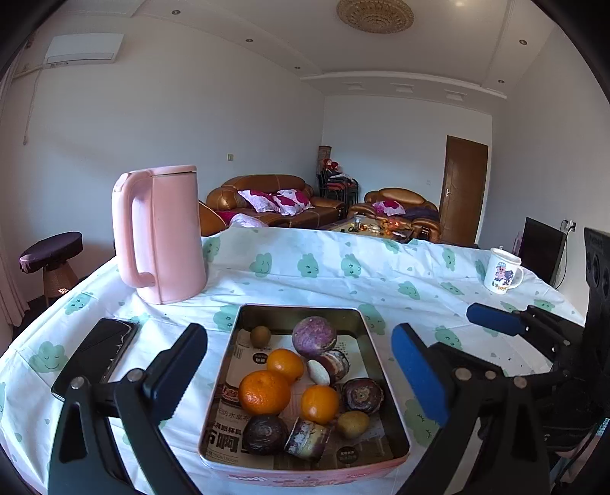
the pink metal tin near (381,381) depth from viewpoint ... 0.187 meters.
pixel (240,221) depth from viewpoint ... 1.490 meters.
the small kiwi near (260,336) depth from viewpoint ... 0.263 meters.
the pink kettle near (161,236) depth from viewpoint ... 0.301 meters.
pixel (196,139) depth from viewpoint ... 2.225 meters.
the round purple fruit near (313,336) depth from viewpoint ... 0.239 meters.
